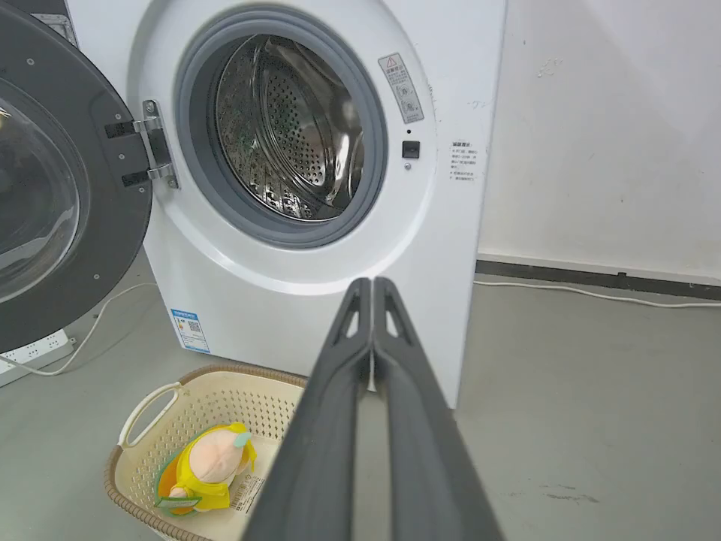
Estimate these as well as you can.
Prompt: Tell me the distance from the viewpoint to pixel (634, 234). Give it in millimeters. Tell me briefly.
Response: Along the camera's viewing axis, pixel (634, 234) is 924 millimeters out.

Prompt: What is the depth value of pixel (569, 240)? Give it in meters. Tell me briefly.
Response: Pixel (569, 240) is at a depth of 0.984 meters.

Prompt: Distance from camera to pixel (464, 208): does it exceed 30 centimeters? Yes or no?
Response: Yes.

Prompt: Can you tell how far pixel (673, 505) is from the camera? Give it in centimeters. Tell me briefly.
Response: Pixel (673, 505) lies at roughly 52.8 centimeters from the camera.

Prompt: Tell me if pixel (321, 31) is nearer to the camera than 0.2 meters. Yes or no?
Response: No.

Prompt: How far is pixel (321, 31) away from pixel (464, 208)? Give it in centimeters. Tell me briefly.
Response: distance from pixel (321, 31) to pixel (464, 208) is roughly 27.8 centimeters

